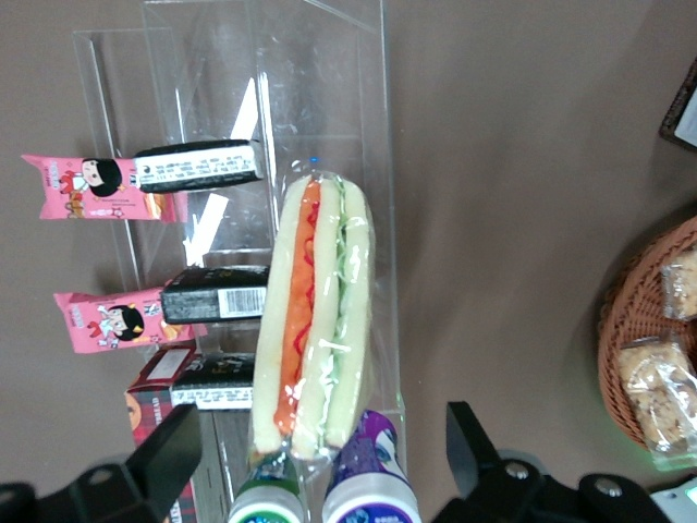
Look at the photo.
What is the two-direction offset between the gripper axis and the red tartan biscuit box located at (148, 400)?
154 mm left and 79 mm down

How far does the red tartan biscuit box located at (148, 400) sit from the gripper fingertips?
241 mm

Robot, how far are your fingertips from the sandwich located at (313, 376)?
38 mm

